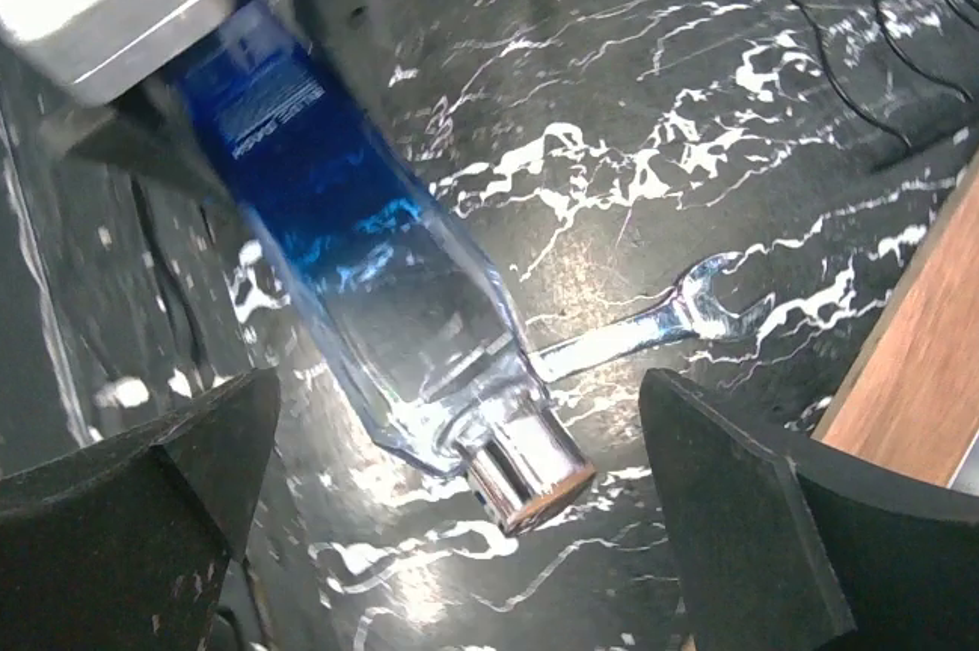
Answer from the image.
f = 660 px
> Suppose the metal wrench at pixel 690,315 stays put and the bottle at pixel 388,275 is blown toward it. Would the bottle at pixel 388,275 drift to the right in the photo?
Yes
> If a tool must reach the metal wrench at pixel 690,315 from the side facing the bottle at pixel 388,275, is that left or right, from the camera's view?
Left
